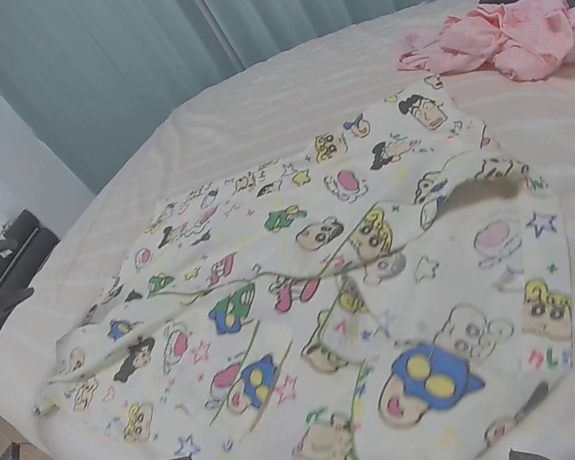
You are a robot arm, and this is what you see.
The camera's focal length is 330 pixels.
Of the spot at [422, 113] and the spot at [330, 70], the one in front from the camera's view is the spot at [422, 113].
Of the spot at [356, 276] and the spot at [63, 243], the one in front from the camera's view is the spot at [356, 276].
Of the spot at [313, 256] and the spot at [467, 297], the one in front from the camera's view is the spot at [467, 297].
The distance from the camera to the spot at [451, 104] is 34.5 centimeters.
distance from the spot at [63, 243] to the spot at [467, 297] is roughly 118.0 centimeters
